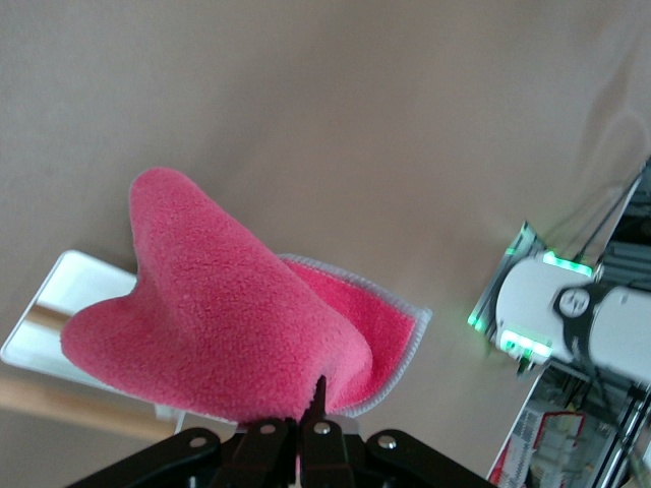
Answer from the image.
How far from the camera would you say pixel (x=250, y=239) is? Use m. 0.184 m
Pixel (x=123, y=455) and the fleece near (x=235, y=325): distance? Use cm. 34.7 cm
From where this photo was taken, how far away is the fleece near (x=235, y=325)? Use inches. 5.8 in
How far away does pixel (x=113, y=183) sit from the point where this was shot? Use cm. 35.0 cm
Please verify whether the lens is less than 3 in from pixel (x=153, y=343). no
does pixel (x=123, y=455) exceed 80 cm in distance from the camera no
